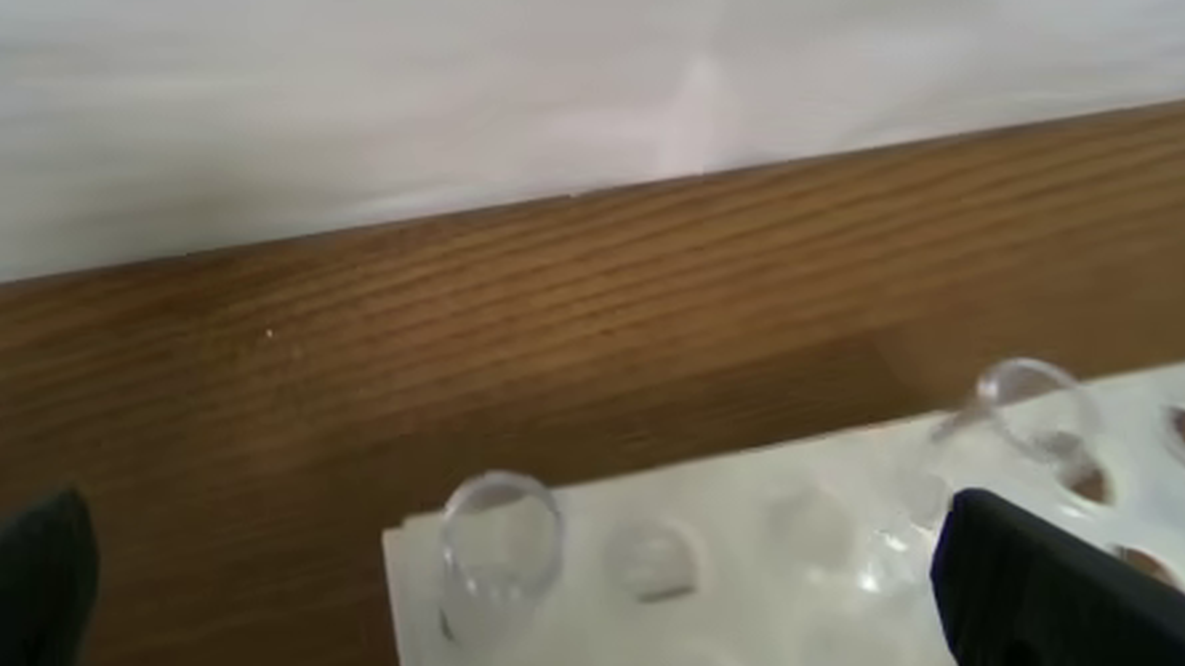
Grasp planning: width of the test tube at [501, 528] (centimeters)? Approx. 2.1 cm.
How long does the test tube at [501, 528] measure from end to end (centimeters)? Approx. 3.0 cm.
